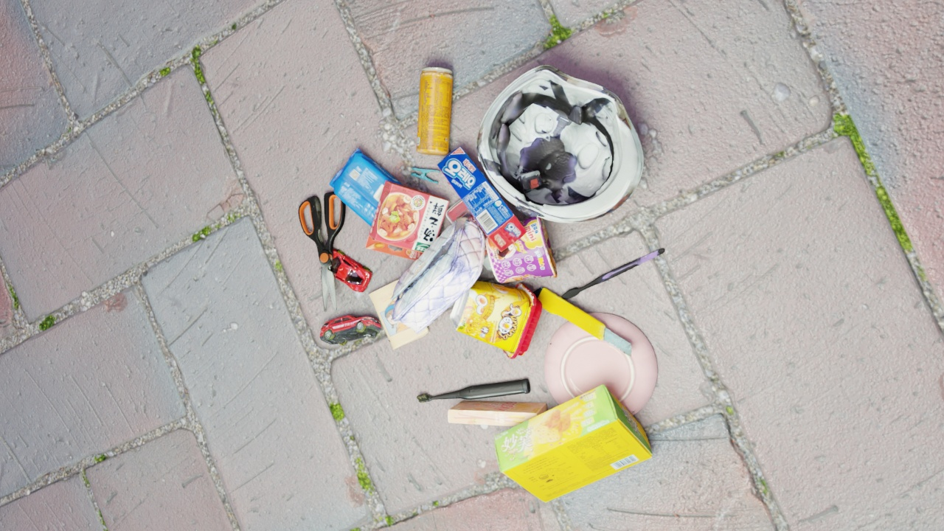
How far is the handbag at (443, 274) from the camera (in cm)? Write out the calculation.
Endpoints: (481, 230), (394, 322)
True span ≈ 21.3 cm
Span in pixels = sqrt((481 - 394)^2 + (322 - 230)^2) = 127 px
Focal length ≈ 680 px
Distance from the camera = focal length * true span / span in pixels = 680 * 21.3 / 127 = 114.0 cm
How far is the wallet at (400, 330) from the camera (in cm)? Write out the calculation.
Endpoints: (386, 284), (412, 341)
True span ≈ 11.7 cm
Span in pixels = sqrt((412 - 386)^2 + (341 - 284)^2) = 63 px
Distance from the camera = focal length * true span / span in pixels = 680 * 11.7 / 63 = 126.3 cm
